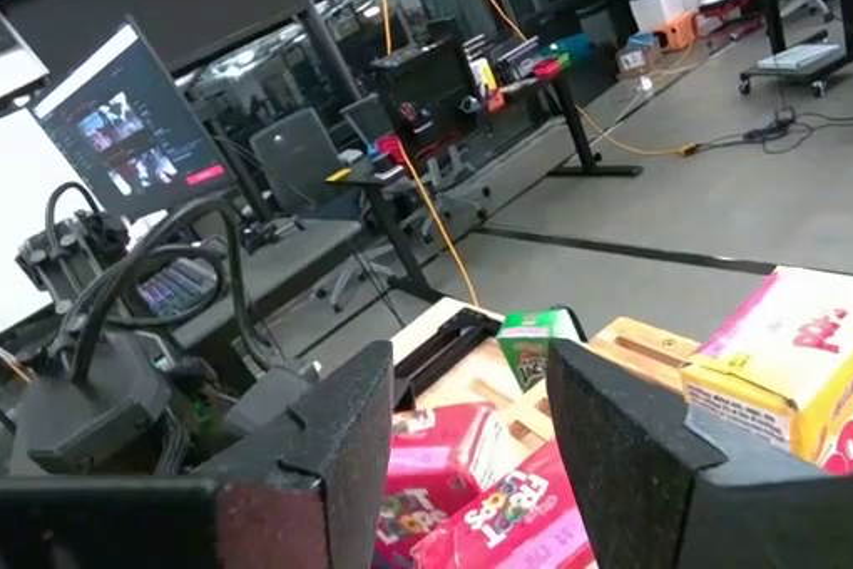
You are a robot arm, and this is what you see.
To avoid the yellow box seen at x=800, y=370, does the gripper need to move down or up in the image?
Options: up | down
up
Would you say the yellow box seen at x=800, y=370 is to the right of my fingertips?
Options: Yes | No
Yes
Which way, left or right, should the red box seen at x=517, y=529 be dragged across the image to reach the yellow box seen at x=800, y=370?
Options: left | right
right
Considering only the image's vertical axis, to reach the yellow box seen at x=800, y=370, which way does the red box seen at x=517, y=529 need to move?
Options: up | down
up
